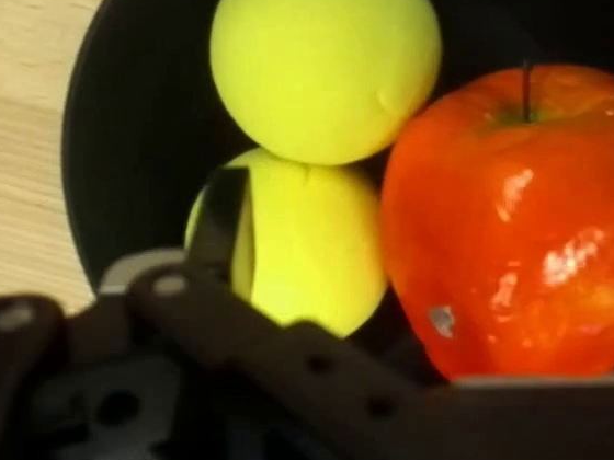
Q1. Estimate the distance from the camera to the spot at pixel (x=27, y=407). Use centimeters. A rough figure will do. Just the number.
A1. 10

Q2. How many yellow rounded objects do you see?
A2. I see two yellow rounded objects.

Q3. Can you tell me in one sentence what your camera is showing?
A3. My camera shows a gripper over a black round container that holds a shiny red apple, probably artificial, and rounded yellow objects.

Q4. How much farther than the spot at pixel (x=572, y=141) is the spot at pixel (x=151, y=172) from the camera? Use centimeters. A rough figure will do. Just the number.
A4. 6

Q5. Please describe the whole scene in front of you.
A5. A dark, round bowl or pan sits on a light wood-grain surface, with smooth yellow rounded objects and a glossy orange-red apple with a thin dark stem inside it. Dark mechanical parts, likely my gripper, stretch across the bottom of the view, and one finger-like piece overlaps the lower yellow object.

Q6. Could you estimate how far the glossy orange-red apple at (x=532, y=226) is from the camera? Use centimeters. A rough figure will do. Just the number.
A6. 16

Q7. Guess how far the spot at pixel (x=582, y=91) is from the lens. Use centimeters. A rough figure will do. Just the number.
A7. 18

